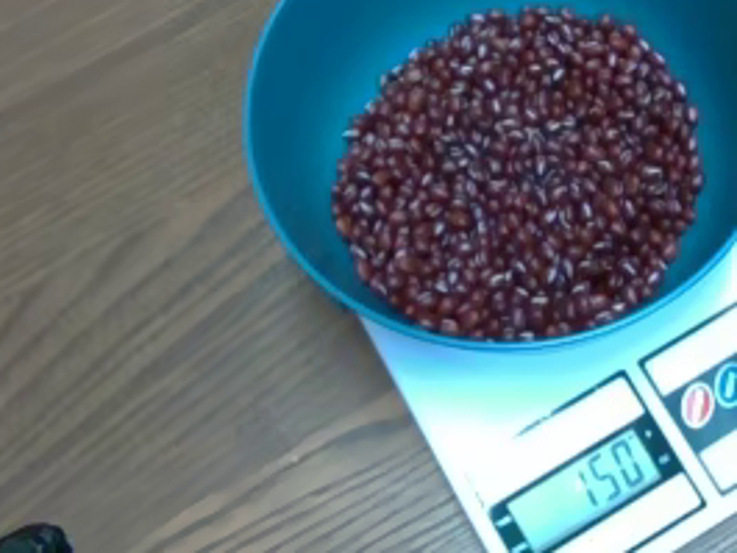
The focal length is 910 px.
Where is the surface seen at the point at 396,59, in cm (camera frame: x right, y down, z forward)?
(1.2, -8.3, 34.6)

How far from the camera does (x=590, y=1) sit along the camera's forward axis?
33.0 cm

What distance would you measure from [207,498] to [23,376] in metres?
0.10

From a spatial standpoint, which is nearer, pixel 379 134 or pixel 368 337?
pixel 379 134

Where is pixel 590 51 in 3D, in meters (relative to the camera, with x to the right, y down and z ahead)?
(0.082, -0.084, 0.325)

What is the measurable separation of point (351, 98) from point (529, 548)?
174 millimetres

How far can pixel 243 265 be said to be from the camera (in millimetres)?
388

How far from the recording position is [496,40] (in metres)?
0.34

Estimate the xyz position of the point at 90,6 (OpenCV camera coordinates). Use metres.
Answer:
(-0.129, -0.128, 0.453)

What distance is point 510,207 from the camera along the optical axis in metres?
0.31

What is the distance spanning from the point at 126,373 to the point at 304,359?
0.236 feet

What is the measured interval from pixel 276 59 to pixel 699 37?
14.4 cm

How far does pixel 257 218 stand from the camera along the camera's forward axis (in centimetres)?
39.4

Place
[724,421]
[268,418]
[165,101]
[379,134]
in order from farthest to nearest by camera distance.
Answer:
[165,101] > [268,418] > [379,134] > [724,421]

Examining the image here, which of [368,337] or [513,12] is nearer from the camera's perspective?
[513,12]

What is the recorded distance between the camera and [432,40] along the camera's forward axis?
13.64 inches

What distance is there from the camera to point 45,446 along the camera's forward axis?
37.9 centimetres

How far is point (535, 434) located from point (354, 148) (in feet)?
0.40

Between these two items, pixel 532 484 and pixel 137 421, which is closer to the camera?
pixel 532 484

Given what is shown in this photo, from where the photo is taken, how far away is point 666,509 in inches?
11.93

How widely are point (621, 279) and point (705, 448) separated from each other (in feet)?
0.23

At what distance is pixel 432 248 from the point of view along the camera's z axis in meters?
0.31

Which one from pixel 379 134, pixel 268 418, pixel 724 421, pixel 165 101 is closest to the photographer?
pixel 724 421
